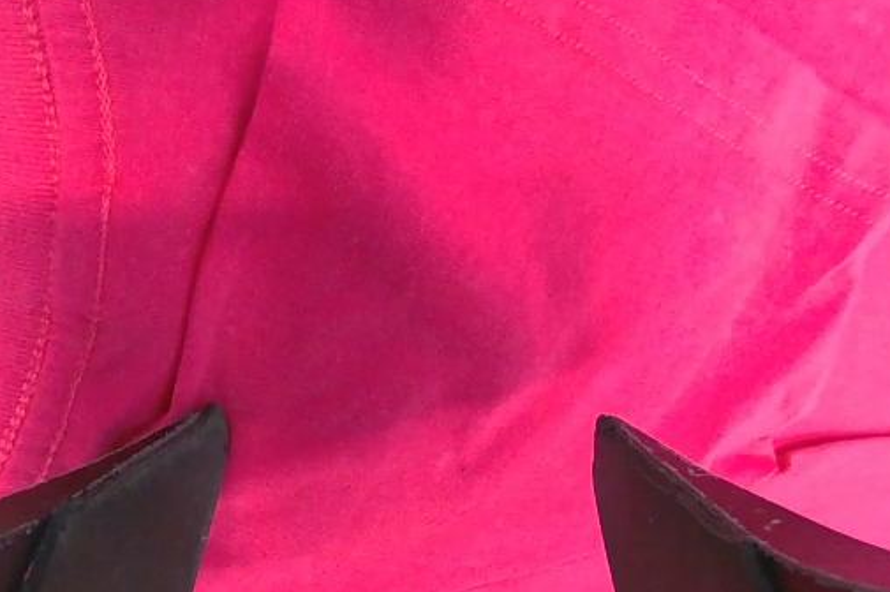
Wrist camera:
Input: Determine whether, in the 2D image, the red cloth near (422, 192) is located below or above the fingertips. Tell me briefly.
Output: In the 2D image, the red cloth near (422, 192) is above the fingertips.
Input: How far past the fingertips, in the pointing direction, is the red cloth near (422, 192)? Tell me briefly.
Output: Roughly 3.3 cm.
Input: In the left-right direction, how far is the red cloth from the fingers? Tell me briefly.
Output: Maybe 0.3 cm to the right.
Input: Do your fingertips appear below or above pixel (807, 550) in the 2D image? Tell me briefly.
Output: The fingertips appear above pixel (807, 550) in the 2D image.
